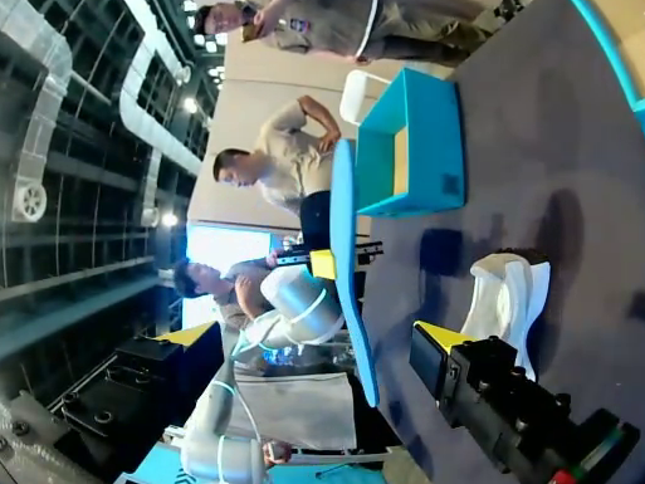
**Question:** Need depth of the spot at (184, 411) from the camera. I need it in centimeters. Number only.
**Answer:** 6.7

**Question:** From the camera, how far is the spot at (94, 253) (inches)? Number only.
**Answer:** 146.9

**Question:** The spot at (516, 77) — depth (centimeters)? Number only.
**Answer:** 30.3

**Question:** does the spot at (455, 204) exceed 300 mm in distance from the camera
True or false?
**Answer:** True.

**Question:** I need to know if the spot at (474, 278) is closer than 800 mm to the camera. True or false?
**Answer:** True.

